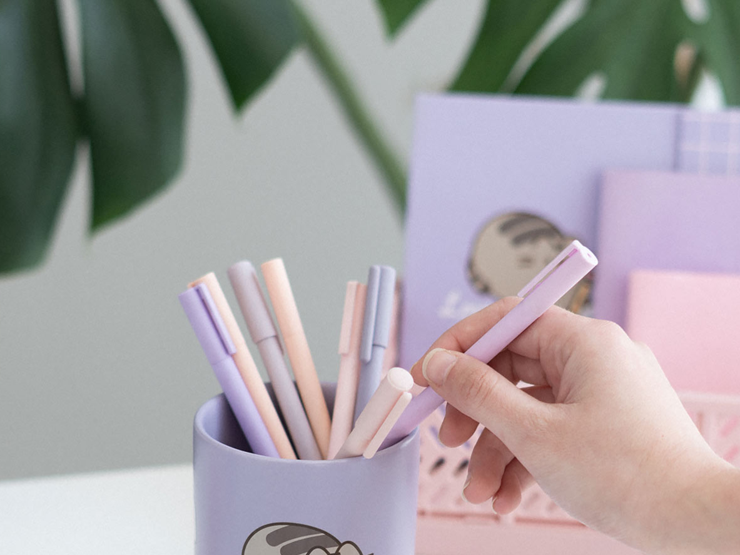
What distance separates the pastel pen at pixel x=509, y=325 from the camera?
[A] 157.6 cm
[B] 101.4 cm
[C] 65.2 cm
[C] 65.2 cm
